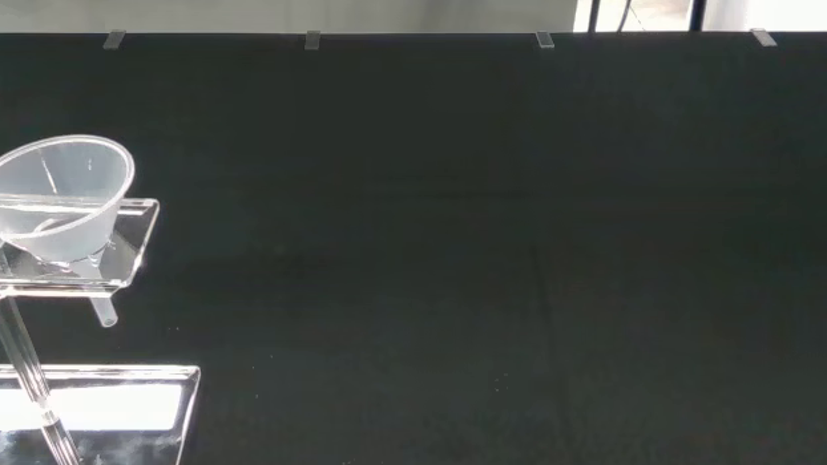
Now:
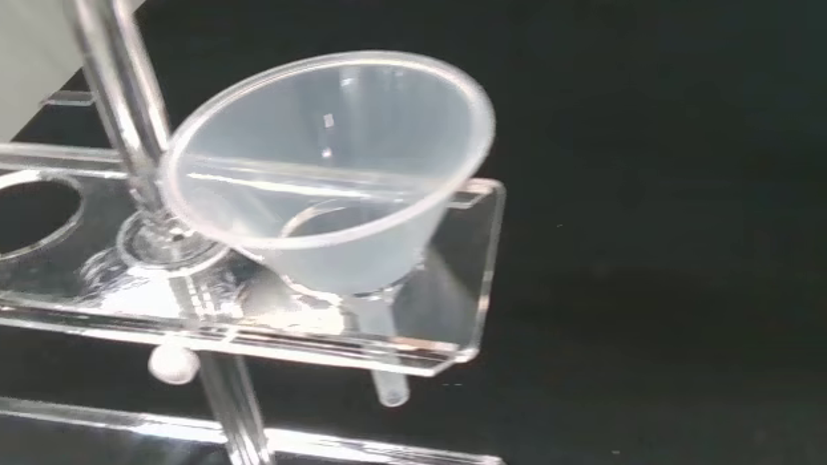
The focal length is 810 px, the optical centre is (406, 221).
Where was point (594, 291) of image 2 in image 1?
[274, 263]
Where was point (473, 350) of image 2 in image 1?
[128, 281]
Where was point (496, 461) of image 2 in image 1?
[195, 368]
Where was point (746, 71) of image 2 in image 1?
[398, 109]
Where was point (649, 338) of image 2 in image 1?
[303, 289]
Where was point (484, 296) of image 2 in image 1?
[140, 258]
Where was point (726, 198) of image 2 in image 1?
[368, 199]
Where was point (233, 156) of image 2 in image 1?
[3, 193]
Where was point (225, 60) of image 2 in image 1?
[5, 104]
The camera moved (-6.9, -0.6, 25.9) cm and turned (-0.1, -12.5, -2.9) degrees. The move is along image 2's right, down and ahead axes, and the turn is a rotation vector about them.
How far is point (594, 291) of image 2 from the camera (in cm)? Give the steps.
Match in image 1: (274, 263)
Lens distortion: small
Corrected for the turn = (274, 263) rotated by (0.1, 12.5, 2.9) degrees = (450, 259)
Disparity in x = 450 - 594 = -144 px
Pixels from centre = 450 - 406 = 44 px
Depth = (focal length * move right - pixels from centre * move ahead) / disparity = (810 * (-6.9) - 44 * 25.9) / (-144) = (-5589 - 1139.6) / (-144) = -6728.6 / (-144) = 46.7 cm
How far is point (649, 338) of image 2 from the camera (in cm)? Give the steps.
Match in image 1: (303, 289)
Lens distortion: small
Corrected for the turn = (303, 289) rotated by (0.1, 12.5, 2.9) degrees = (477, 286)
Disparity in x = 477 - 649 = -172 px
Pixels from centre = 477 - 406 = 71 px
Depth = (focal length * move right - pixels from centre * move ahead) / disparity = (810 * (-6.9) - 71 * 25.9) / (-172) = (-5589 - 1838.9) / (-172) = -7427.9 / (-172) = 43.2 cm
